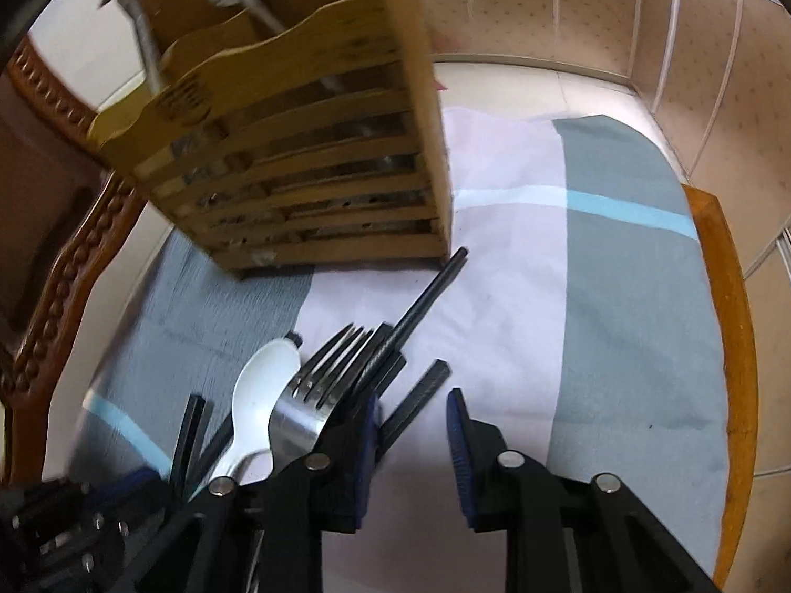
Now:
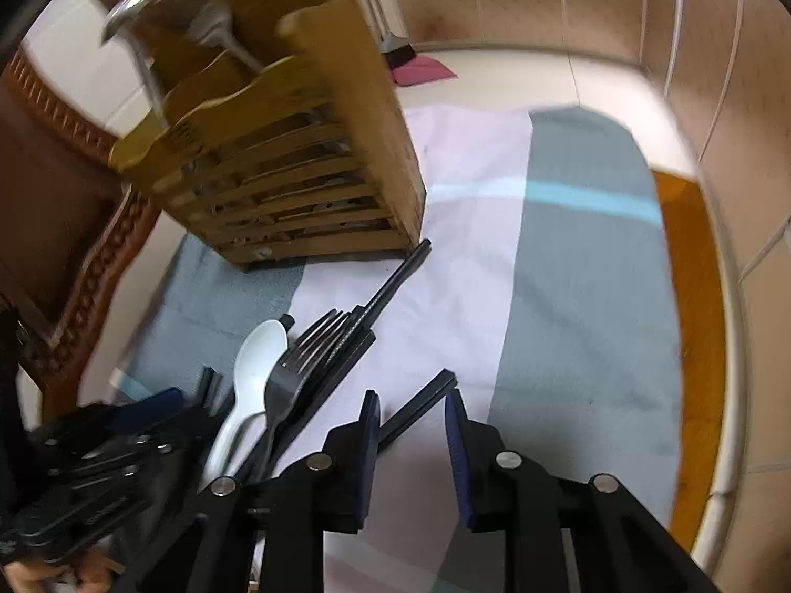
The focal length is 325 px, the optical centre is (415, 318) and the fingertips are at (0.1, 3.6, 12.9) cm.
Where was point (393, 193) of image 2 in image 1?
[438, 190]
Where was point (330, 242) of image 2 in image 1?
[349, 247]
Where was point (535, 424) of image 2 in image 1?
[598, 455]
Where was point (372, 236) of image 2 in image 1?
[402, 241]
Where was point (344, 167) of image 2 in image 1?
[394, 151]
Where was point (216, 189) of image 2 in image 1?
[214, 175]
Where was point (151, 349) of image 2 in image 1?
[128, 366]
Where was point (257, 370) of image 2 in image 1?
[260, 398]
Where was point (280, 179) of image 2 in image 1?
[302, 163]
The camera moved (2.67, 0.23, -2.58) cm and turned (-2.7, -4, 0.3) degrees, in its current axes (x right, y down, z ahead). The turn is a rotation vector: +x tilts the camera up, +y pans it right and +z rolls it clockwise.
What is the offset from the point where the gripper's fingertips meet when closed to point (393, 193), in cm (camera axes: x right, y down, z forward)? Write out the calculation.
Same point in image 1: (438, 190)
Lens distortion: small
With the camera's turn undone = (438, 190) rotated by (2.7, 4, -0.3) degrees = (461, 171)
Shift in x = 461 - 393 = 68 px
Pixels from centre = 461 - 415 = 46 px
Depth = (focal length × move right - pixels from centre × move ahead) / shift = (325 × 2.67 - 46 × (-2.58)) / 68 = (867.75 - (-118.68)) / 68 = 986.43 / 68 = 14.5 cm
Right of the camera ≈ -1.1 cm
Down from the camera ≈ -5.9 cm
From the fingertips = (right, down, depth) - fingertips = (-1.1, -5.9, 14.5) - (0.1, 3.6, 12.9) = (-1.2, -9.5, 1.6) cm
Between the fingers? no
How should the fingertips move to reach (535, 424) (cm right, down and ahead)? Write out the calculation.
Same point in image 1: (598, 455)
Lens distortion: too large to triangulate
Estimated depth ≈ 12.3 cm
Right of the camera ≈ 5.0 cm
Down from the camera ≈ 4.4 cm
From the fingertips = (right, down, depth) - fingertips = (5.0, 4.4, 12.3) - (0.1, 3.6, 12.9) = (4.9, 0.8, -0.6) cm
Between the fingers? maybe
